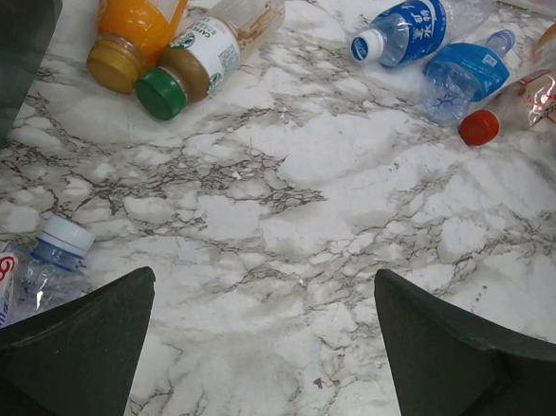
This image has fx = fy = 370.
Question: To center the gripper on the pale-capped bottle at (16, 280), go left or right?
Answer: Compared with the jaws, the pale-capped bottle at (16, 280) is off to the left.

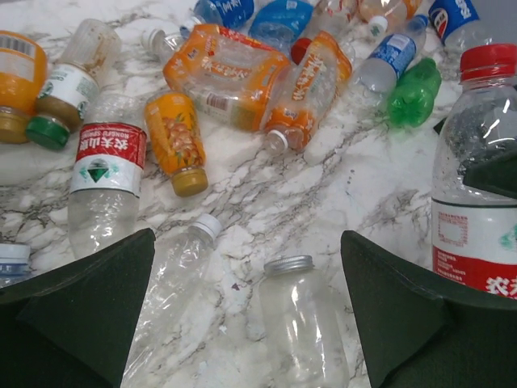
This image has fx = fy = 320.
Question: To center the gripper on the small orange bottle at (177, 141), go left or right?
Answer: Compared with the jaws, the small orange bottle at (177, 141) is off to the left.

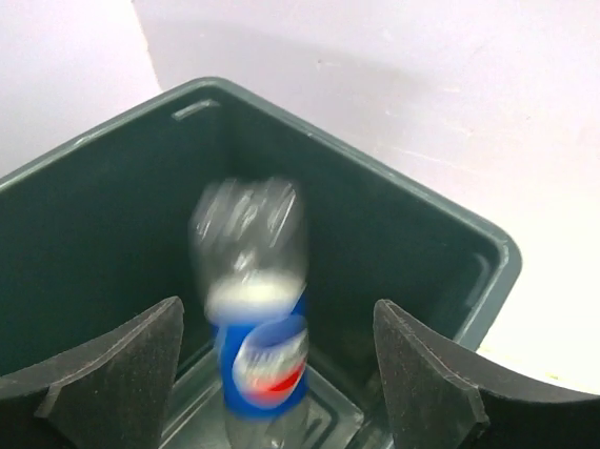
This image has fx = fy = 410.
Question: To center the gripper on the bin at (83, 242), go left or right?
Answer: Compared with the jaws, the bin at (83, 242) is off to the left.

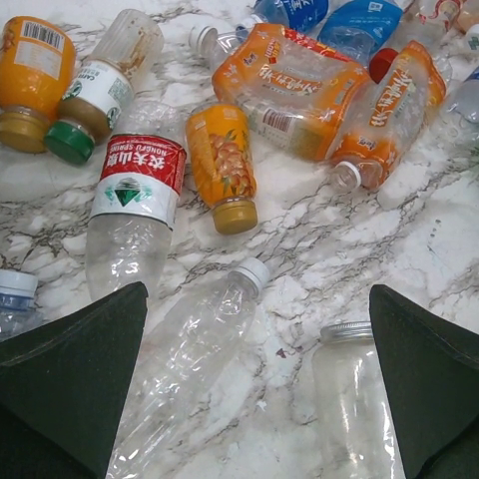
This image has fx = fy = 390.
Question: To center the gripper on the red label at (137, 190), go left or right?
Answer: Compared with the jaws, the red label at (137, 190) is off to the left.

